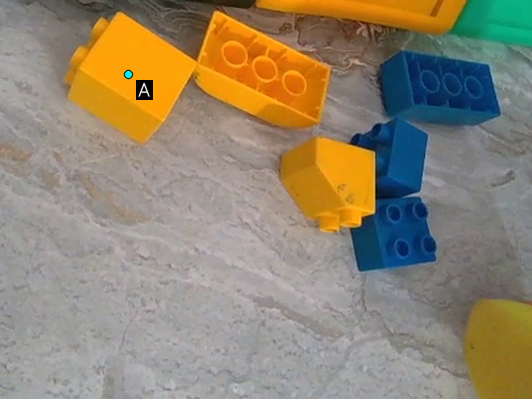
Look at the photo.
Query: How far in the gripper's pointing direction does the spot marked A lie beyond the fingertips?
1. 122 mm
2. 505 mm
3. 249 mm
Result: 1.
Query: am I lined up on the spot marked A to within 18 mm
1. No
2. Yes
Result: 1.
